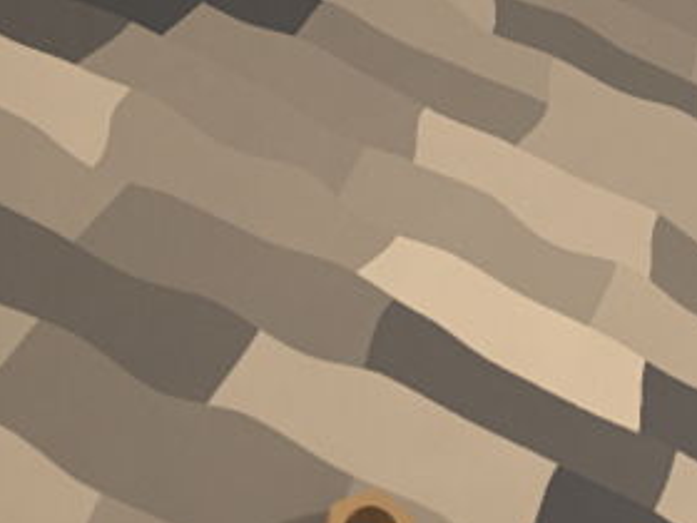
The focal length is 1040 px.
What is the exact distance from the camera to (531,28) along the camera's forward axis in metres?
0.246

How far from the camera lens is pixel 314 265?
197 mm

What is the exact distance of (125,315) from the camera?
185 mm

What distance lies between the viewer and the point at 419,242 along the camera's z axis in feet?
0.671

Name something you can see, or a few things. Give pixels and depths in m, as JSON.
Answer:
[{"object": "nut", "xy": [384, 519], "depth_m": 0.169}]

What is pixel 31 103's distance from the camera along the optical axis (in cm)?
20.6
